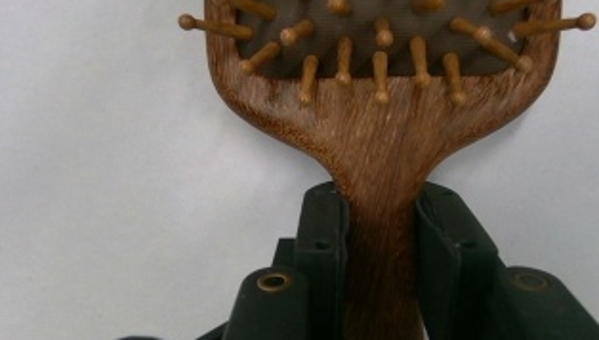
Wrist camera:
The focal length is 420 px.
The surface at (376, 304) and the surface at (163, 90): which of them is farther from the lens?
the surface at (163, 90)
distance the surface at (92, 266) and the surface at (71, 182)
0.024 metres
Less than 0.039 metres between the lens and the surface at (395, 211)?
no
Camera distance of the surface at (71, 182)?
0.119 metres
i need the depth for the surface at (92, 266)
0.117 metres
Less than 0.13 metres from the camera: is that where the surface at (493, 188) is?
yes
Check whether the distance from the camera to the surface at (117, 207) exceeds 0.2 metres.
no
